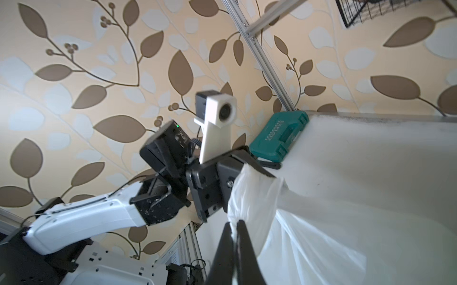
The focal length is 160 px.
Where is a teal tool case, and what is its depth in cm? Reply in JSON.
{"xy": [270, 145], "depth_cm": 66.7}
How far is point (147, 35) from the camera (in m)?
0.57
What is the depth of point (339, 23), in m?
0.42
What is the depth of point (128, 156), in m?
0.61
